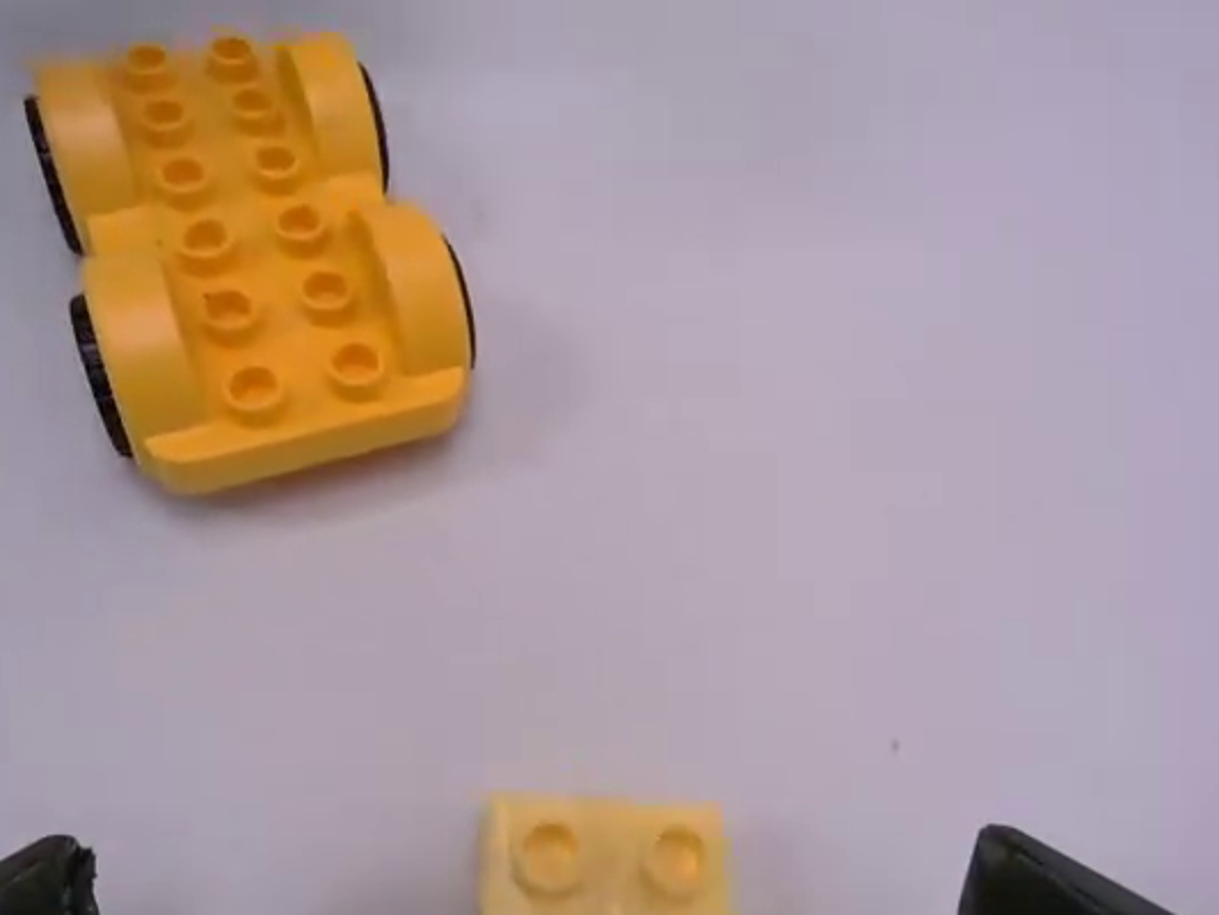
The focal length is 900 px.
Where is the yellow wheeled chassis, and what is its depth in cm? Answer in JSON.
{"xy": [266, 275], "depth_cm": 15.1}
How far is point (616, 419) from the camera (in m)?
0.173
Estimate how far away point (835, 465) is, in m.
0.176
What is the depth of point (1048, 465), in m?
0.185
